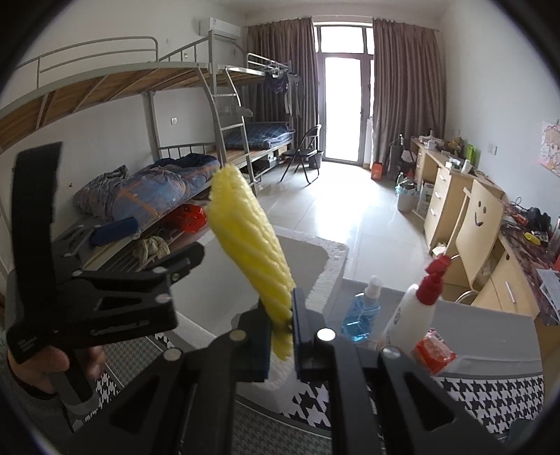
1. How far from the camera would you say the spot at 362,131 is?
I'd estimate 3058 mm.
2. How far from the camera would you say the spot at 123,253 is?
I'd estimate 1426 mm.
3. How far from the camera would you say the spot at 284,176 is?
I'd estimate 2968 mm.
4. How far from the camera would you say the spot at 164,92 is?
I'd estimate 1846 mm.
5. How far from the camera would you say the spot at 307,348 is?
I'd estimate 75 mm.
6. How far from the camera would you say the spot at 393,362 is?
I'd estimate 59 mm.
